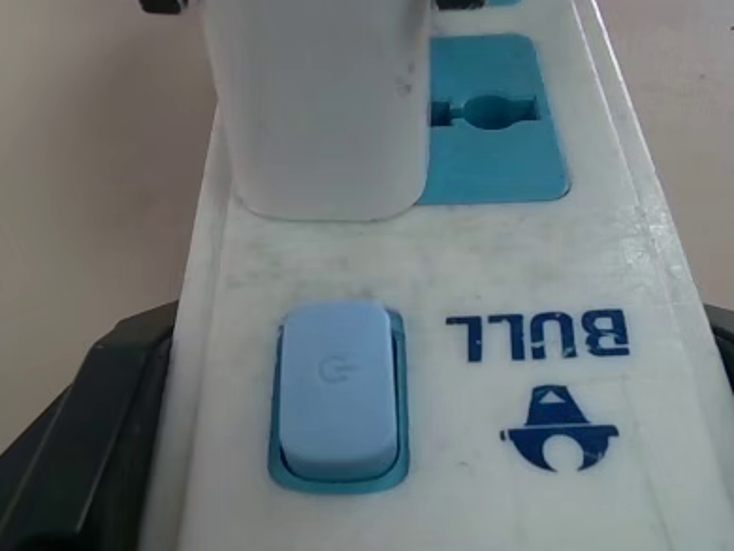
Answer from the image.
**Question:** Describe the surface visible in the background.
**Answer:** A plain, pale pinkish-beige surface.

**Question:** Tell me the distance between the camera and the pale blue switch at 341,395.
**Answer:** Roughly 0.070 metres.

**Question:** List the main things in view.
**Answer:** White power strip, pale blue power switch, blue socket, white plugged-in block, black gripper fingers.

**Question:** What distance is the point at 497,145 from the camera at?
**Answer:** Maybe 0.094 metres.

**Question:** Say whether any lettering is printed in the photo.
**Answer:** Yes, there is.

